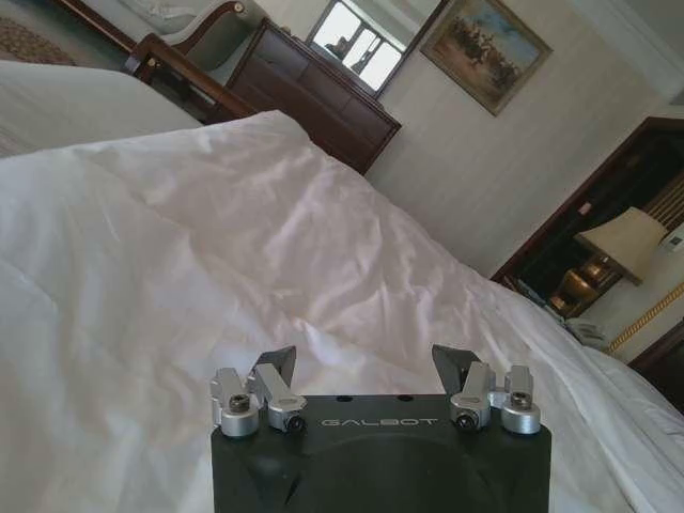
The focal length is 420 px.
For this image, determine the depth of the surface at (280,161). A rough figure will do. about 1.0 metres
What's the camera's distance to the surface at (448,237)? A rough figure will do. about 3.8 metres
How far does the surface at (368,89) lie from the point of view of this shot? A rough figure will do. about 3.3 metres
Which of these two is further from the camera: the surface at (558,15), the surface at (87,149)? the surface at (558,15)
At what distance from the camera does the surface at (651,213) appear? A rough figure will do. about 2.7 metres
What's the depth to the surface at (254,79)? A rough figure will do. about 2.9 metres
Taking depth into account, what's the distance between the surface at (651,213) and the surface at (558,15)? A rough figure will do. about 1.6 metres
